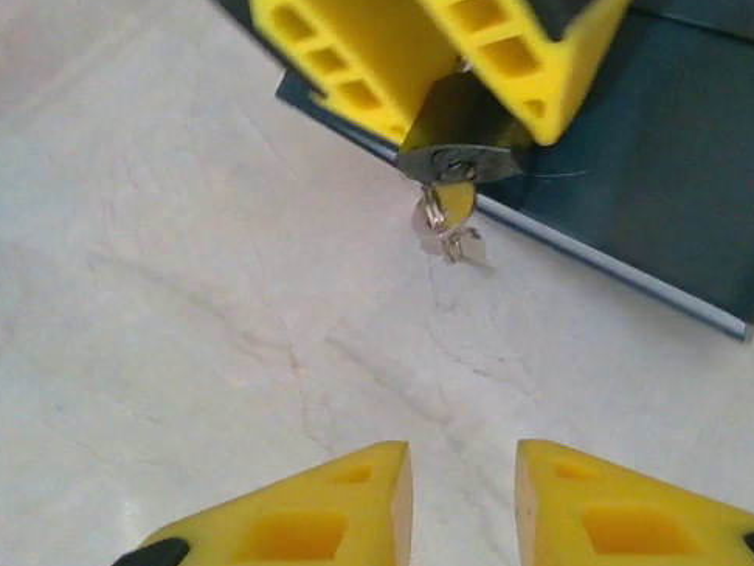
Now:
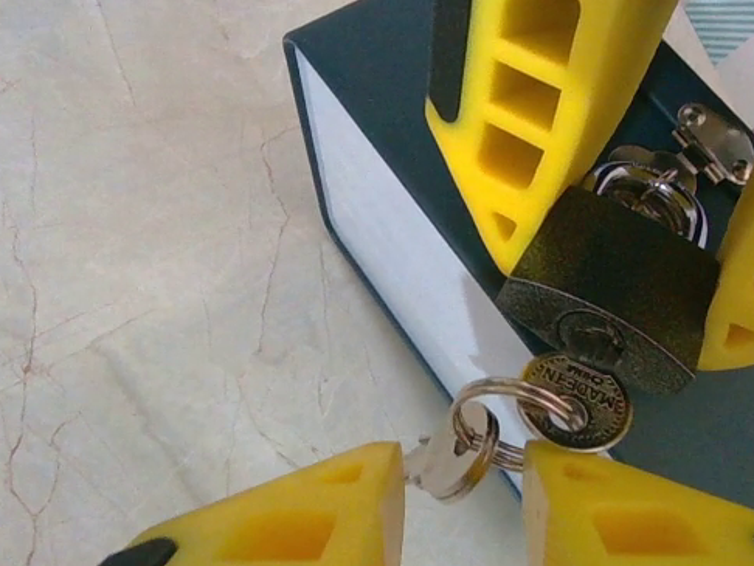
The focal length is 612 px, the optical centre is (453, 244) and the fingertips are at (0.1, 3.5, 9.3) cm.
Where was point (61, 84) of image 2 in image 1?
[252, 187]
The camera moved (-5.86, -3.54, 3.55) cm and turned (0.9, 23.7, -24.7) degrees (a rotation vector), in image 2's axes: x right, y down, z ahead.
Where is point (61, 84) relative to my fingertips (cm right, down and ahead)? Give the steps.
In image 1: (252, 187)
Lens distortion: small
Without the rotation = (252, 187) rotated by (-0.9, -23.7, 24.7) degrees = (-27, 21)
Disparity in x = -27 - 61 = -88 px
Pixels from centre = -27 - 453 = -480 px
Depth = (focal length * move right - pixels from centre * move ahead) / disparity = (612 * (-5.86) - (-480) * 3.55) / (-88) = (-3586.32 - (-1704)) / (-88) = -1882.32 / (-88) = 21.4 cm
Right of the camera ~ -13.9 cm
Down from the camera ~ -5.7 cm
From the fingertips = (right, down, depth) - fingertips = (-13.9, -5.7, 21.4) - (0.1, 3.5, 9.3) = (-14.0, -9.2, 12.1) cm
Is that point where the fingertips would close? no
